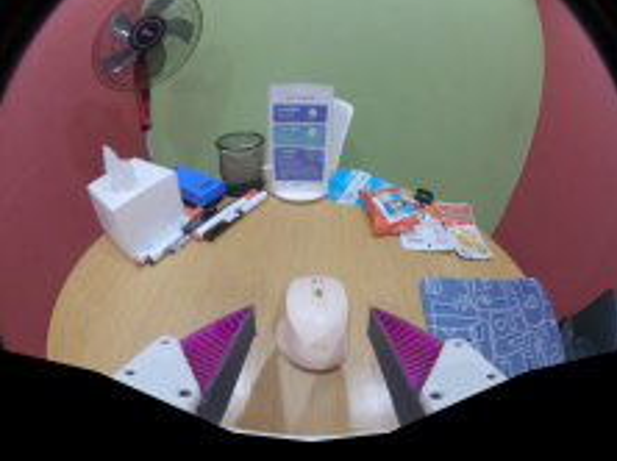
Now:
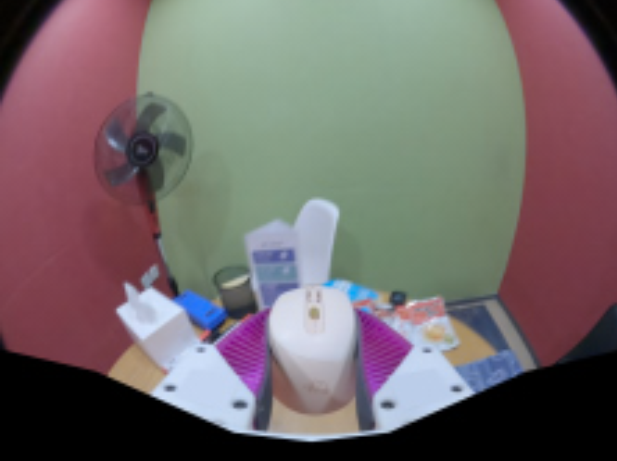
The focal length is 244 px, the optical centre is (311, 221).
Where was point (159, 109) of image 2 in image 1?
out of view
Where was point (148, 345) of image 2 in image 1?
[120, 219]
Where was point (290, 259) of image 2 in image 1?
[320, 119]
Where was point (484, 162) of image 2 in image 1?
[499, 107]
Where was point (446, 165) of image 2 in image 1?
[462, 97]
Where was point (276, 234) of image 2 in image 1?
[307, 89]
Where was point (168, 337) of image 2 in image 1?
[148, 210]
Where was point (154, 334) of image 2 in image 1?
[130, 202]
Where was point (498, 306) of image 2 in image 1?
hidden
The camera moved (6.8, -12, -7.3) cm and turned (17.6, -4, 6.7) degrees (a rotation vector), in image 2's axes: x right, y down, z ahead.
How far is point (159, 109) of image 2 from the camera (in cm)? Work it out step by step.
In image 1: out of view, so can't triangulate
Estimated depth ≈ 75.3 cm
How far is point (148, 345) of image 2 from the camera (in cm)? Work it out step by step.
In image 1: (120, 219)
Lens distortion: too large to triangulate
Estimated depth ≈ 31.3 cm
